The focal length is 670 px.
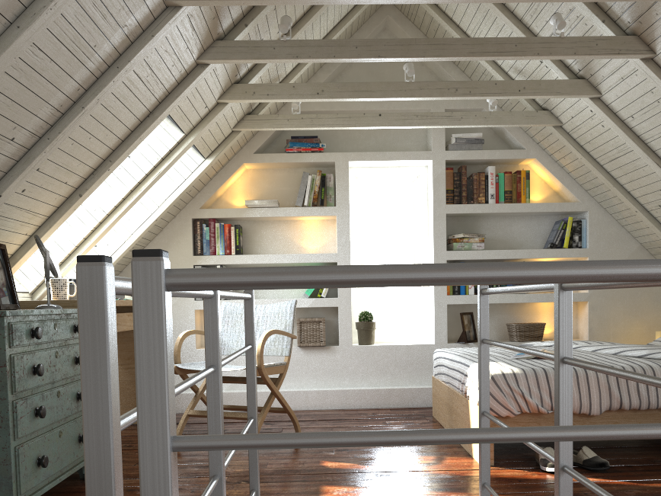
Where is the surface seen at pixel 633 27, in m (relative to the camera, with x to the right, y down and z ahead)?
(1.38, -1.00, 3.20)

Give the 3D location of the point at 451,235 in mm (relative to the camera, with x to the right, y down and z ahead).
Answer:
(888, -85, 4943)

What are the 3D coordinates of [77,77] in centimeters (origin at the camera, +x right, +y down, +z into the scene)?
(-90, -60, 250)

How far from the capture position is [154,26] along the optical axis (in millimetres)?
2636

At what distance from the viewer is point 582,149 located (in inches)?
175

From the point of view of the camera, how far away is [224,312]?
4.03m

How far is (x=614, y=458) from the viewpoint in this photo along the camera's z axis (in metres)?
3.05

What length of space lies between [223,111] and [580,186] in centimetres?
264

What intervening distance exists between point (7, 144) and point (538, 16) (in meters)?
2.71

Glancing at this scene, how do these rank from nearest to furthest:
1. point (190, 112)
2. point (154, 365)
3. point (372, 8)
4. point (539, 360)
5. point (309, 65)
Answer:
point (154, 365), point (539, 360), point (190, 112), point (309, 65), point (372, 8)

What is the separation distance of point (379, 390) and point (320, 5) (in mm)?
2504

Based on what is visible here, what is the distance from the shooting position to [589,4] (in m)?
3.28

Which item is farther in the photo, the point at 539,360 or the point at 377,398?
the point at 377,398

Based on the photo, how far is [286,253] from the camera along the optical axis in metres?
5.07

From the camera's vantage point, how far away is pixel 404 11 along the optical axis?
4949 mm

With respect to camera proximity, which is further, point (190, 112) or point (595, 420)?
point (190, 112)

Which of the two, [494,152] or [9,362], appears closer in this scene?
[9,362]

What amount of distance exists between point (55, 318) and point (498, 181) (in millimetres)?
3364

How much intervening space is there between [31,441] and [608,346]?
290 centimetres

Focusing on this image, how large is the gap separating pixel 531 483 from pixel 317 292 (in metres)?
2.64

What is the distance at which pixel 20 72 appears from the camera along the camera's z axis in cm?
221

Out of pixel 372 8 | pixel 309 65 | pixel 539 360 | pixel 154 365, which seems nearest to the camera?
pixel 154 365

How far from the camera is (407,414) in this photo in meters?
4.43
